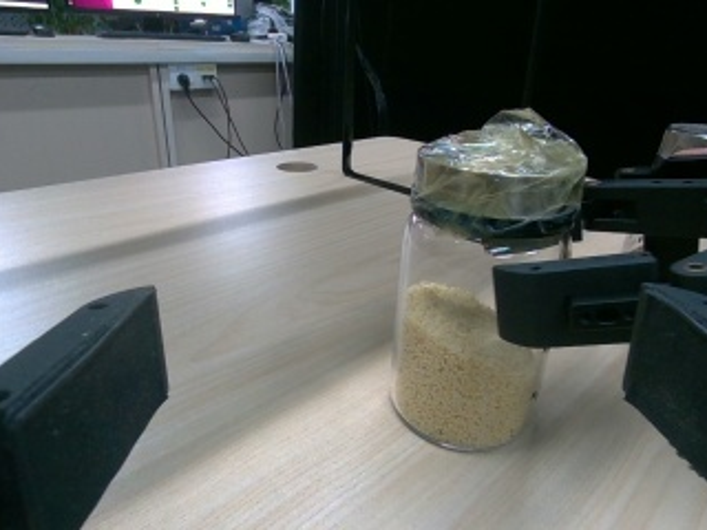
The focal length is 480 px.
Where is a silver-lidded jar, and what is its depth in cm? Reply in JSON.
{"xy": [498, 186], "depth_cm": 14.1}
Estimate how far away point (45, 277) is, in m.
0.298
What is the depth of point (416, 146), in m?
0.703
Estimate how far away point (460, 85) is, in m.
1.315
